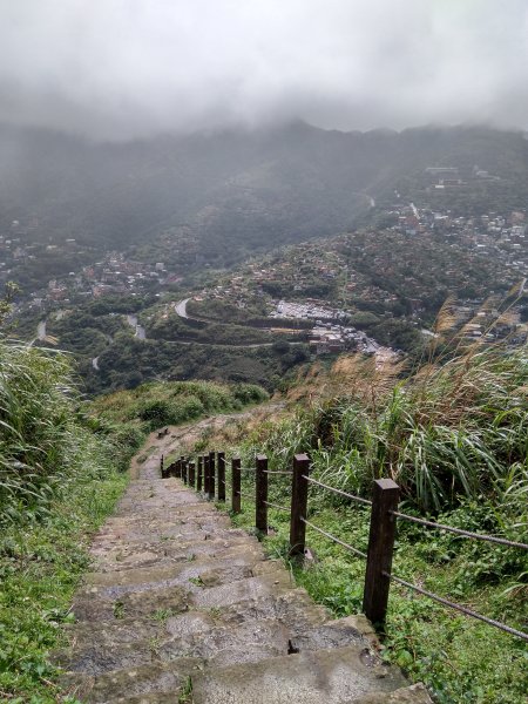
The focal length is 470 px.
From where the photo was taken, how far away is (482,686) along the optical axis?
221cm

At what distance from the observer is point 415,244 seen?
5744cm

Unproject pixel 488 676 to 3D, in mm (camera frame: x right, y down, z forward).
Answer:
(1087, 1570, 2295)

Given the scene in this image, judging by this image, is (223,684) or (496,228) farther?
(496,228)

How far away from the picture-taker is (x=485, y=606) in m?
3.02

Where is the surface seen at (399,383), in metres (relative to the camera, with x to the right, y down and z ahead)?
(1.61, 0.37, 5.64)

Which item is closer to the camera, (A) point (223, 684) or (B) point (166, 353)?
(A) point (223, 684)

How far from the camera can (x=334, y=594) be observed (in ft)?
10.5

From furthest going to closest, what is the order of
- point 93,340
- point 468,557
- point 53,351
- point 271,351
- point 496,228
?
point 496,228 → point 93,340 → point 271,351 → point 53,351 → point 468,557

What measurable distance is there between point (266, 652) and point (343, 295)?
44495 mm

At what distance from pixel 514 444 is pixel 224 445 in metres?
9.51

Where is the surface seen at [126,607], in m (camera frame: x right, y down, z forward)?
(-0.93, 1.73, 3.21)

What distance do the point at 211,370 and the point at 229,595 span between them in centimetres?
3473

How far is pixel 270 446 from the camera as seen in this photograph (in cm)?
853

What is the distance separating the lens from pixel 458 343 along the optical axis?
6.04m

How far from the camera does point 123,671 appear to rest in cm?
226

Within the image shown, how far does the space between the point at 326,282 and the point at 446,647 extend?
161ft

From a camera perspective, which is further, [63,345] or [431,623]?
[63,345]

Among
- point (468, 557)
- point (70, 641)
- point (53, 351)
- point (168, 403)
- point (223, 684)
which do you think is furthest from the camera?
point (168, 403)

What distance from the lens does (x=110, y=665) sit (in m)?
2.49

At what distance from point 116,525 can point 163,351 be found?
36858 mm

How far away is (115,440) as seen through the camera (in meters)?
16.3

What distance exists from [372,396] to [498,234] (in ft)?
207
